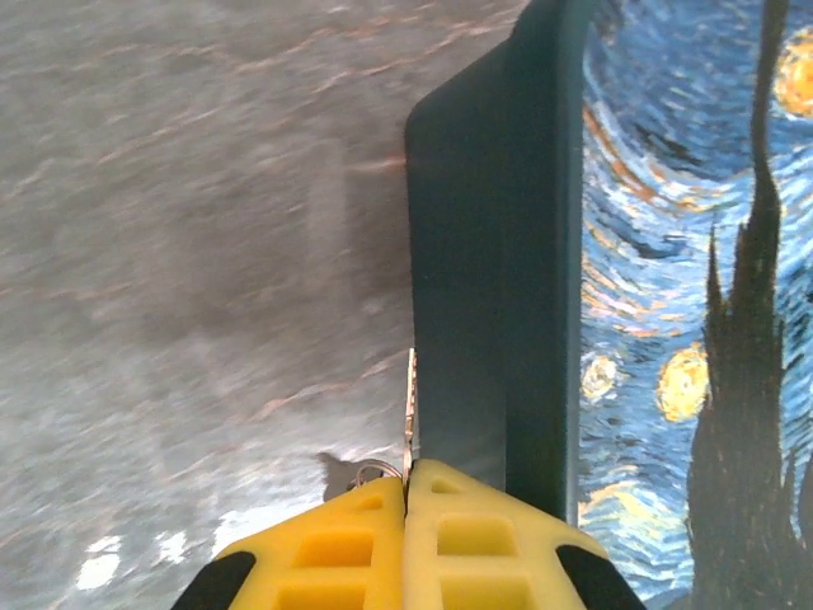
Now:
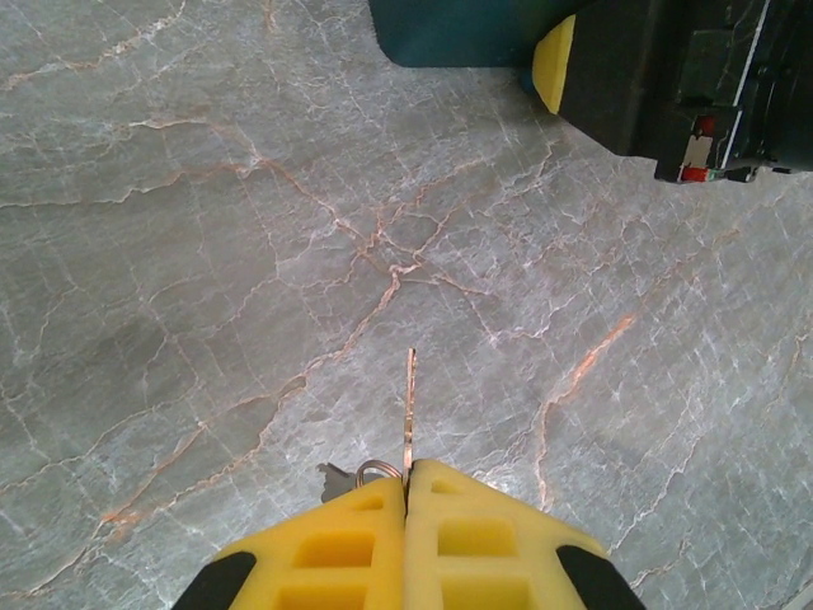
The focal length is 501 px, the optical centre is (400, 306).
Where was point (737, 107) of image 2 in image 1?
out of view
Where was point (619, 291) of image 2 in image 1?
out of view
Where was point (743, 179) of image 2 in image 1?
out of view
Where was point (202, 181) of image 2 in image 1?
hidden
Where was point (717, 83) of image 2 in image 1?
out of view
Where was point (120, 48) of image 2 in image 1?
[382, 365]
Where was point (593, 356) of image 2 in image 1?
out of view
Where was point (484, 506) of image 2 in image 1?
on the gripper
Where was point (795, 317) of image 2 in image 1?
out of view
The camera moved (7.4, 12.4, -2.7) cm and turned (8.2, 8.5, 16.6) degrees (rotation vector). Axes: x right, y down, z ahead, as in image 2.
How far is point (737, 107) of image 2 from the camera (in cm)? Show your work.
Same point in image 1: out of view, so can't triangulate
Estimated depth ~ 14.0 cm
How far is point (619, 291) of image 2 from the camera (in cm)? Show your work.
Same point in image 1: out of view, so can't triangulate
Estimated depth ~ 25.3 cm
